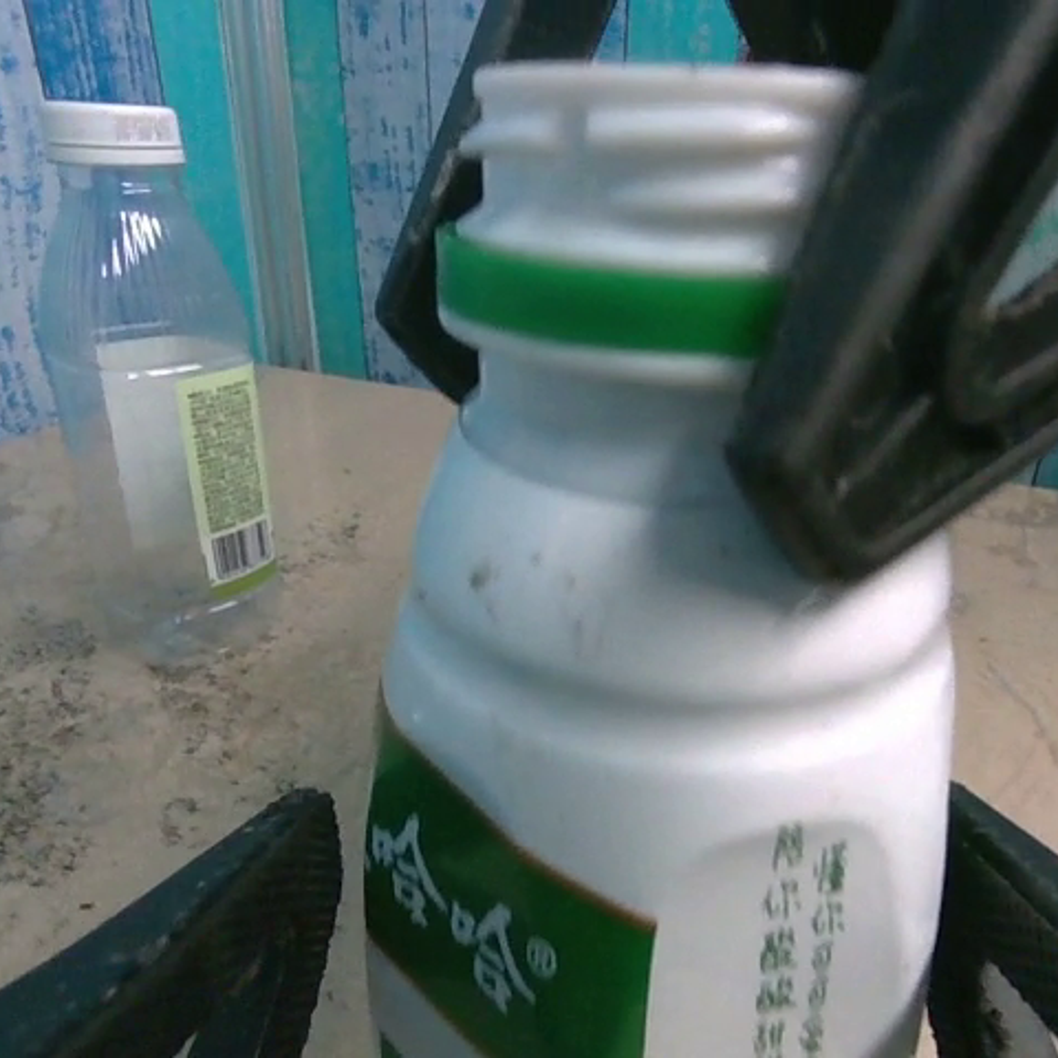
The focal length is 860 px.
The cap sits 26.3 centimeters from the camera.
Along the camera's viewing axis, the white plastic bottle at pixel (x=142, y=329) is 28.6 centimeters out.
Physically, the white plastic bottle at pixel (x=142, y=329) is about 19.6 centimeters in length.
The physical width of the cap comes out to 1.8 centimeters.
